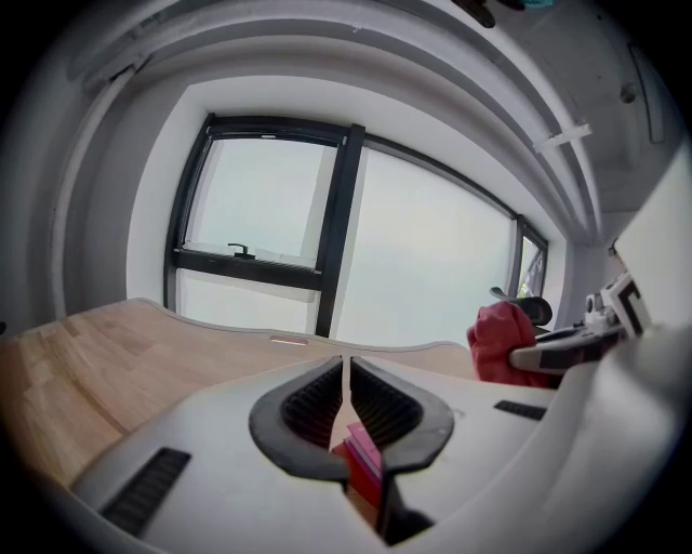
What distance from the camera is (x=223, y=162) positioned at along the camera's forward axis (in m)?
0.709

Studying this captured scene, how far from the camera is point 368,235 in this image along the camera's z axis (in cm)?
90.3

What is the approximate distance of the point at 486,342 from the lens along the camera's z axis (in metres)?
0.154

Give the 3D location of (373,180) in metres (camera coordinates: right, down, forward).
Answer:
(0.161, -0.569, 0.882)

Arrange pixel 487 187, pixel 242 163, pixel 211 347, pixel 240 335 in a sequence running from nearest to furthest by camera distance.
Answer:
pixel 211 347 → pixel 240 335 → pixel 242 163 → pixel 487 187

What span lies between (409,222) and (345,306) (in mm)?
635

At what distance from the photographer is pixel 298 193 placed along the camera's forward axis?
815mm

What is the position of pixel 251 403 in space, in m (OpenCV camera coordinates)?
(-0.041, 0.055, 0.054)

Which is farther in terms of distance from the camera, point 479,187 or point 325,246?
point 479,187

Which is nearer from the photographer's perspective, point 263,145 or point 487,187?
point 263,145

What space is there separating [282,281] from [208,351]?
1.677ft

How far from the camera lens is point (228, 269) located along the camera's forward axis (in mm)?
745

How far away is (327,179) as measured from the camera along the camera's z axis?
80.9 centimetres

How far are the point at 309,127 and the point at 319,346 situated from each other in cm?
109.0

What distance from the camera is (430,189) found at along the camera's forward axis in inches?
36.90

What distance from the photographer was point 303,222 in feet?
2.755

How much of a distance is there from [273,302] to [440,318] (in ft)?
3.506

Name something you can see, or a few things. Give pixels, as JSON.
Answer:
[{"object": "cloth", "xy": [505, 341]}, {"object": "book", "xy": [369, 461]}]
